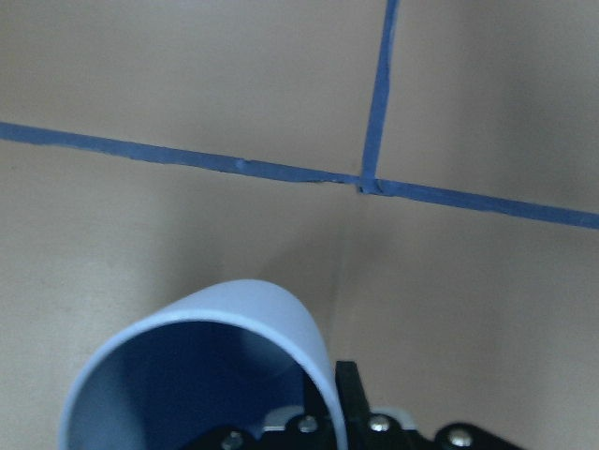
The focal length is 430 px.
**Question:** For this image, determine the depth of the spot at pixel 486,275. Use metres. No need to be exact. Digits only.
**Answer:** 0.27

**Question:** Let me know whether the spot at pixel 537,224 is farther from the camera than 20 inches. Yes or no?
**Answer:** no

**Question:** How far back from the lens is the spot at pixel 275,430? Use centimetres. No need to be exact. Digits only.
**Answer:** 12

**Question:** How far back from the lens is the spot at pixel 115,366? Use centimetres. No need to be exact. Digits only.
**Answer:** 15

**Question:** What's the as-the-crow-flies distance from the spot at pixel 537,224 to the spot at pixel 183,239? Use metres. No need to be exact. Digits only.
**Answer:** 0.22

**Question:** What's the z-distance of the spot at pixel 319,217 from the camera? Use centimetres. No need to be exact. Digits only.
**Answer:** 26

